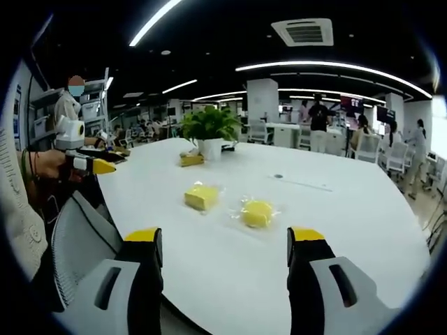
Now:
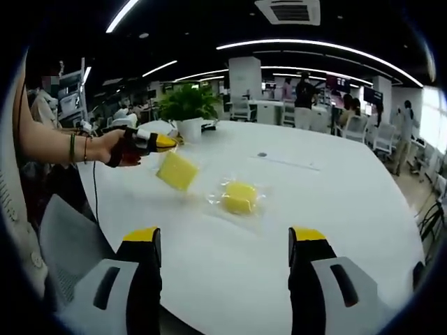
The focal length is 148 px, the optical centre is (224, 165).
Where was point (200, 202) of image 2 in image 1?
[220, 215]
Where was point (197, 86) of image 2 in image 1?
[216, 107]
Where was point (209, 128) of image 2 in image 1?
[228, 148]
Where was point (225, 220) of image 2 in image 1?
[242, 232]
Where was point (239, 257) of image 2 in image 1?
[254, 265]
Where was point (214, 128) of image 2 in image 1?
[233, 149]
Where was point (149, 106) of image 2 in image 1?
[168, 123]
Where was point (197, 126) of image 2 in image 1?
[217, 146]
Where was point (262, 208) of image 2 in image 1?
[278, 223]
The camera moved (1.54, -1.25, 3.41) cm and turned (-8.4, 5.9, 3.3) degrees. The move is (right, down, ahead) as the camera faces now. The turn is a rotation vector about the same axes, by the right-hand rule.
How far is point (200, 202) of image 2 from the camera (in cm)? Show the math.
Same point in image 1: (220, 215)
Lens distortion: small
With the camera's turn undone = (220, 215) rotated by (8.4, -5.9, -3.3) degrees = (207, 193)
Parallax in y = 193 - 202 = -9 px, too small to triangulate
Estimated depth ≈ 37.9 cm
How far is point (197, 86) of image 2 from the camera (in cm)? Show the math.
Same point in image 1: (216, 107)
Lens distortion: too large to triangulate
Estimated depth ≈ 72.0 cm
